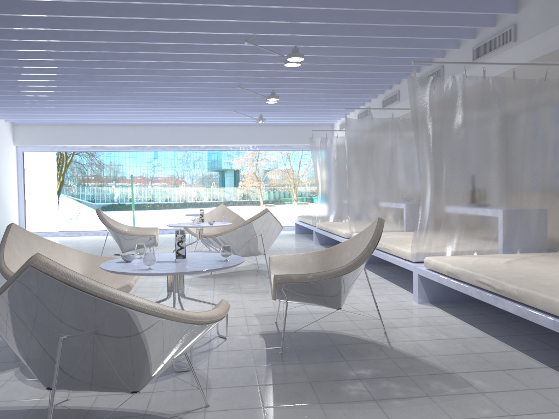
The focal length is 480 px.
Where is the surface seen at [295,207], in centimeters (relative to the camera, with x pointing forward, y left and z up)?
(1296, -43, 7)

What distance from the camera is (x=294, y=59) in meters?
4.86

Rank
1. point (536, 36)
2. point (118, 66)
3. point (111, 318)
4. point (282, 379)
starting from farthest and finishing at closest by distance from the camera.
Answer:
point (118, 66) > point (536, 36) > point (282, 379) > point (111, 318)

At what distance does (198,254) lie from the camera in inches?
124

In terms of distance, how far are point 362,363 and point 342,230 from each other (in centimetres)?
396

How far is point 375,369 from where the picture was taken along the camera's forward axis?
2.53 metres

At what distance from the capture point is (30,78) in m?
6.40

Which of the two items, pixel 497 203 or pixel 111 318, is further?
pixel 497 203

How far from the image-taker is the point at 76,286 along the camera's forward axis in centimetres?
149

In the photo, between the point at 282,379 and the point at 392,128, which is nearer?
the point at 282,379

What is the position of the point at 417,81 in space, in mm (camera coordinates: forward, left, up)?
(3941, -1126, 1046)

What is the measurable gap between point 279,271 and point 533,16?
9.83 ft

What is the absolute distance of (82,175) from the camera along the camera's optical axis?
12.3 m

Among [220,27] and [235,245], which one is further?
[235,245]

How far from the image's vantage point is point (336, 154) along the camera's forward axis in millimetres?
8334

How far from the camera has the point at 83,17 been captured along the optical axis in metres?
4.15

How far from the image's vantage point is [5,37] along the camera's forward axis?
4714 millimetres

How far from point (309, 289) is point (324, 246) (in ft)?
17.8

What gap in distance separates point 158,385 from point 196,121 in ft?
28.3

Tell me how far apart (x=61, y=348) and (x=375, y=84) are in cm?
617

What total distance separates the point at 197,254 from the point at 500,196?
2.57 meters

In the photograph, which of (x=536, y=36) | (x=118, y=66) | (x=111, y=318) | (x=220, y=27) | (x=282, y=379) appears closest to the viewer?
(x=111, y=318)

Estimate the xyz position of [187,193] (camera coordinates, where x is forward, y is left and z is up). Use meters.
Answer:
(12.61, 2.40, 0.42)
